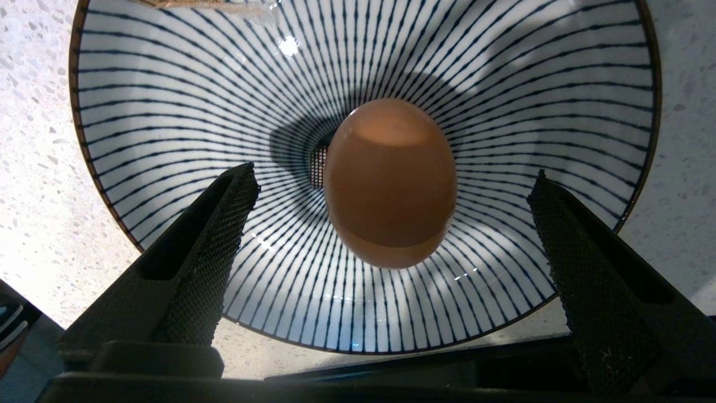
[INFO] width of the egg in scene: 1.6 inches.
